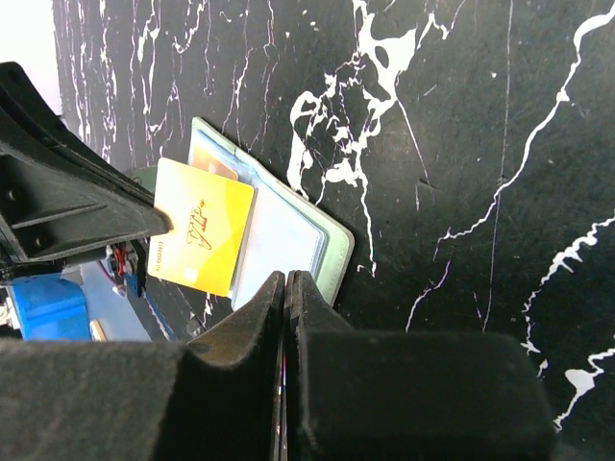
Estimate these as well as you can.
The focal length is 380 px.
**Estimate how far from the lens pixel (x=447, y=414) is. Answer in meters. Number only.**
0.030

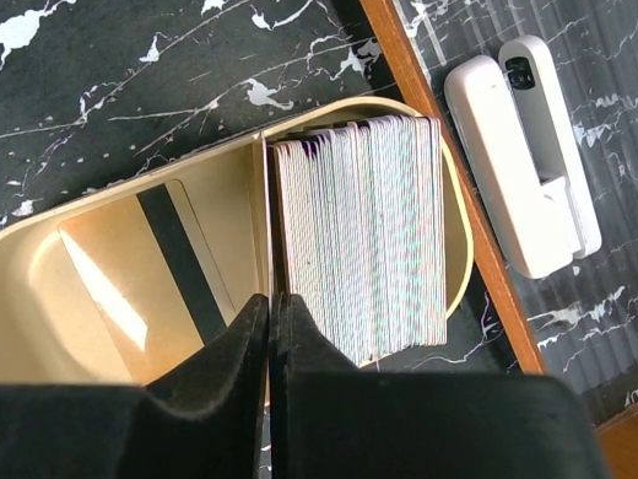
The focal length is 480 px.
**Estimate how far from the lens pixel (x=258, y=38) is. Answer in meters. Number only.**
0.203

